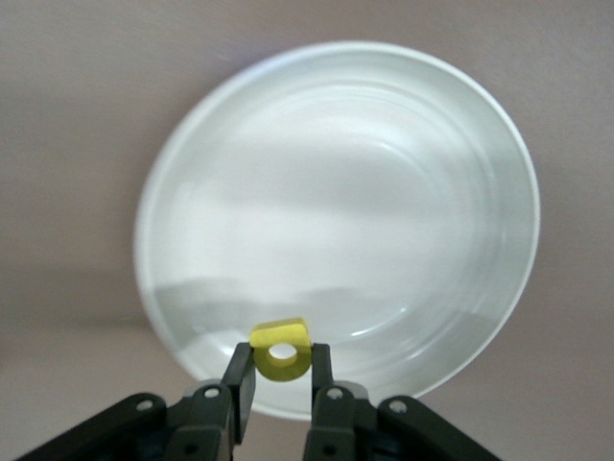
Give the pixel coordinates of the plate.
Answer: 336,192
